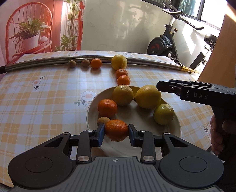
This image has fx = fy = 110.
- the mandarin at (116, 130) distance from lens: 13.5 centimeters
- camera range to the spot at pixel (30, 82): 26.1 centimeters
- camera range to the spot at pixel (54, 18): 56.9 centimeters
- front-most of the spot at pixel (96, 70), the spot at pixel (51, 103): The spot at pixel (51, 103)
